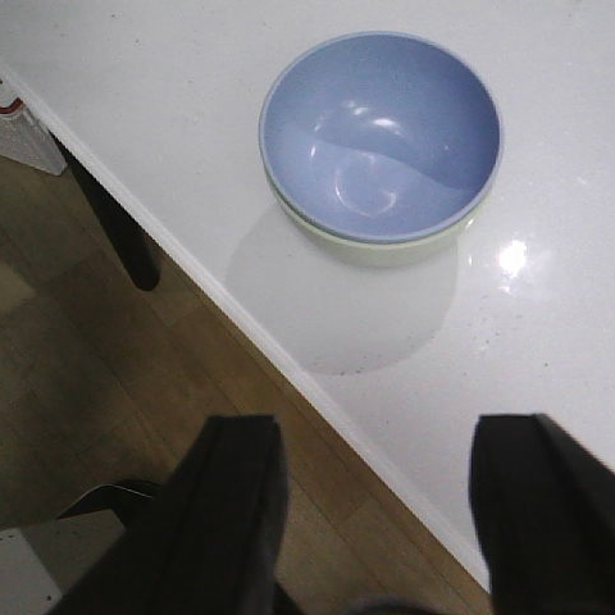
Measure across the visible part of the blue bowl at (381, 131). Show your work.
Real size ≈ 13.4 cm
Opposite edges: (259, 137), (500, 137)
Size in the image = 500 − 259 = 241 px
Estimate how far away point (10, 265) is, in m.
1.25
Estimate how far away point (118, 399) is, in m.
1.12
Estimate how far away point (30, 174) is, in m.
1.35
